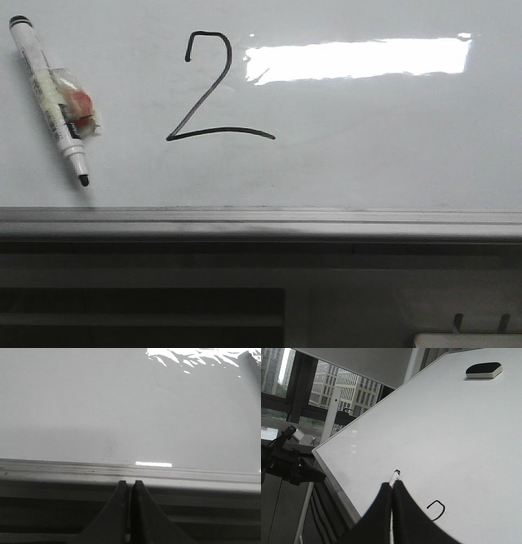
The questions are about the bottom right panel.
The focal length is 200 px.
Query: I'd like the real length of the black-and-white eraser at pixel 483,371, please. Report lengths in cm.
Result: About 11.7 centimetres.
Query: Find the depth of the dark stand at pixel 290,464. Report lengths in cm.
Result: It's 43.5 centimetres away.
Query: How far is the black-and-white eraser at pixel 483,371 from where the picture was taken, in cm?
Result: The black-and-white eraser at pixel 483,371 sits about 66.6 centimetres away.
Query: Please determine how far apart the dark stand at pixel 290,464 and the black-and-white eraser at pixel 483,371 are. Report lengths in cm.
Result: Straight line: 63.6 centimetres.
